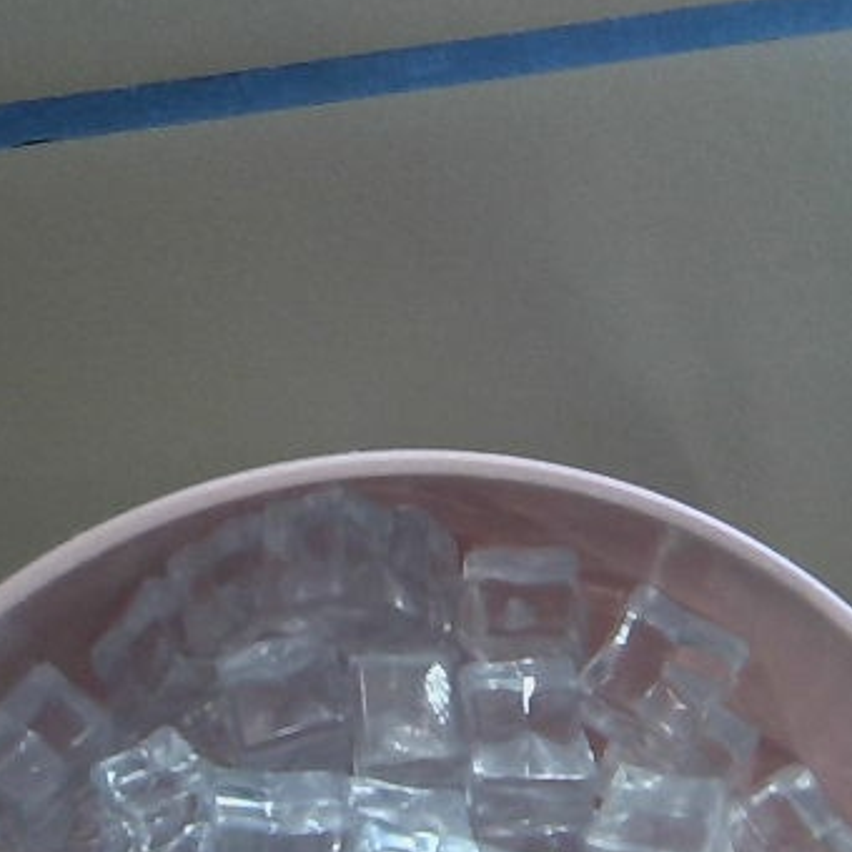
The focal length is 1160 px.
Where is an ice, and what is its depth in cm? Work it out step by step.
Pixel: (522, 610)
Opposite edges: (459, 603), (582, 603)
Size in the image = 582 - 459 = 123 px
Real size ~ 2.3 cm
Distance = focal length * real size / size in the image = 1160 * 2.3 / 123 = 21.7 cm
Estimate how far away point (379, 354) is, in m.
0.266
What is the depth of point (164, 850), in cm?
20.9
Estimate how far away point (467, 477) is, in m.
0.169
